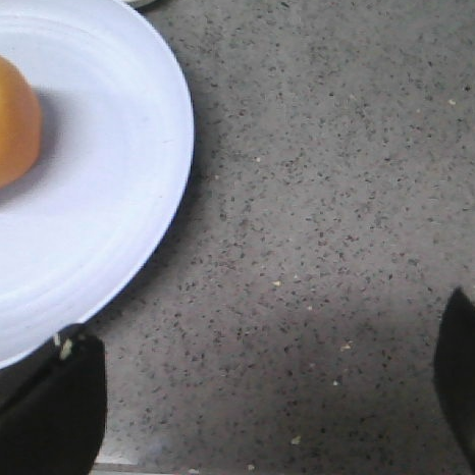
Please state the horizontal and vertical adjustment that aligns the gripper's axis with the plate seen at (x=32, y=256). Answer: The gripper should go 116 millimetres to the left and 36 millimetres down.
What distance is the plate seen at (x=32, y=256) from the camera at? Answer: The depth is 253 millimetres.
